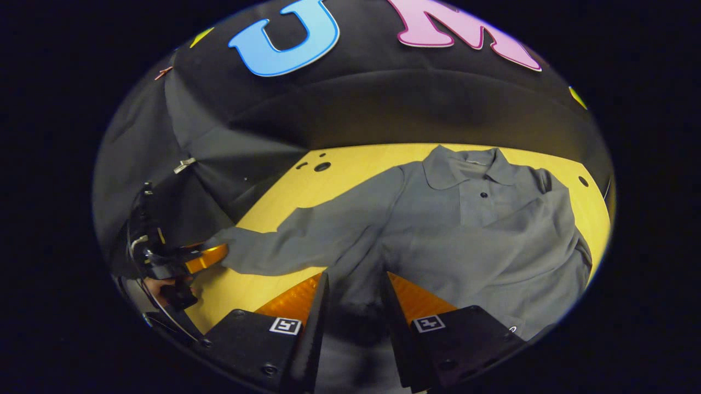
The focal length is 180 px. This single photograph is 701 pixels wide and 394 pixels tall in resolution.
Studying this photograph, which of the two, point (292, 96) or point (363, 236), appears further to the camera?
point (292, 96)

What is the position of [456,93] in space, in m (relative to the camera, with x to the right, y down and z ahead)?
(0.252, -0.294, 0.290)

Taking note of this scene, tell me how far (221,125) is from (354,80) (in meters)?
0.566

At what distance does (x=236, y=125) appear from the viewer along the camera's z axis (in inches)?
21.17

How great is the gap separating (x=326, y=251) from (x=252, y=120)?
0.579 m

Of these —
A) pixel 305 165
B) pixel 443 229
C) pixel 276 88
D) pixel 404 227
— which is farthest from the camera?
pixel 305 165

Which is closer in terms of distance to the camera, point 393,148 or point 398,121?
point 398,121

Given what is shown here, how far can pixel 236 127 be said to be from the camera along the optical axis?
0.548 metres

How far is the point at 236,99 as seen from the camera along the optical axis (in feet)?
1.358

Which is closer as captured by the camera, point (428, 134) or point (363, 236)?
point (363, 236)

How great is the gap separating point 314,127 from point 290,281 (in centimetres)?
49.7

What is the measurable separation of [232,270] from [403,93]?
0.632 metres

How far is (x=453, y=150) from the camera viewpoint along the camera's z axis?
0.428 m

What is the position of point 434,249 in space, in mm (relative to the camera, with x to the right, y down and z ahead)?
(115, 76, 217)

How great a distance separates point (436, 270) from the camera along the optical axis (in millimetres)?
191

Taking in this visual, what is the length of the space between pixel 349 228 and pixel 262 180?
1.828ft

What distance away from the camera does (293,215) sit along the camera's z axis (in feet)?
1.286

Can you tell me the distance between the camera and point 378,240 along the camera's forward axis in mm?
271

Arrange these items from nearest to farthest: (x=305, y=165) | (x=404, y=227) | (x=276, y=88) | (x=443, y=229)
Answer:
(x=443, y=229) → (x=404, y=227) → (x=276, y=88) → (x=305, y=165)

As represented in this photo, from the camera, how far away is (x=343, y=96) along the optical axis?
0.385 meters

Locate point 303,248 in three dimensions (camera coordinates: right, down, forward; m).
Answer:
(-0.091, 0.100, 0.314)

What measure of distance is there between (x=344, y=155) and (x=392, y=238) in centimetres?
38.5

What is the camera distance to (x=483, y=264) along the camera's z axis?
0.542ft
